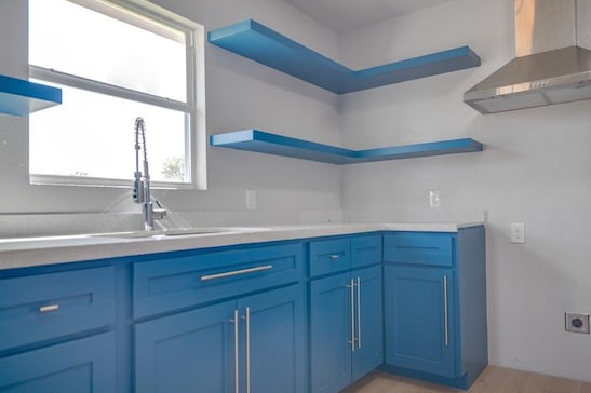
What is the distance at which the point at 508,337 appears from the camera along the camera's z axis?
110 inches

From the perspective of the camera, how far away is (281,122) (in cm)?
293

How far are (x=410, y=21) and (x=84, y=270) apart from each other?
113 inches

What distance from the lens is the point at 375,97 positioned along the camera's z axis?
3.36m

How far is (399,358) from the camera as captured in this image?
2568 mm

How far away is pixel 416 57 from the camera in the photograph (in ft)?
9.60

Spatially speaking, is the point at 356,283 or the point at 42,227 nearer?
the point at 42,227

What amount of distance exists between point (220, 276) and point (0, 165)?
88 centimetres

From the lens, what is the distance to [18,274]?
3.32 feet

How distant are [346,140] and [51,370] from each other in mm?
2785

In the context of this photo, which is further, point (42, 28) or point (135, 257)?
point (42, 28)

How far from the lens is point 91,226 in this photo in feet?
5.83

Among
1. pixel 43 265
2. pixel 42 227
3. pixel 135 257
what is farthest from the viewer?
pixel 42 227

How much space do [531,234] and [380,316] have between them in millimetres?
1059

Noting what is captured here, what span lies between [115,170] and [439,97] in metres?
2.19

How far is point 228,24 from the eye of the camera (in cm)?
254

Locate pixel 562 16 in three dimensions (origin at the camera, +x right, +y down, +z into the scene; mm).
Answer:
(1511, -1019, 2597)

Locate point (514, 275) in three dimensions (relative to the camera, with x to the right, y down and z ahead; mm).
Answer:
(1364, 496, 2794)

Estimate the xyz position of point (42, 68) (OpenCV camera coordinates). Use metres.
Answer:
(-1.00, -0.51, 1.72)

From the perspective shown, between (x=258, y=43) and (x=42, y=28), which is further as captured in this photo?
(x=258, y=43)

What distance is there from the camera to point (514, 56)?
2789 mm

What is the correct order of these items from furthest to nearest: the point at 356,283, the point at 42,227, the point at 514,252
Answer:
the point at 514,252 → the point at 356,283 → the point at 42,227

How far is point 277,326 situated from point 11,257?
1.08m
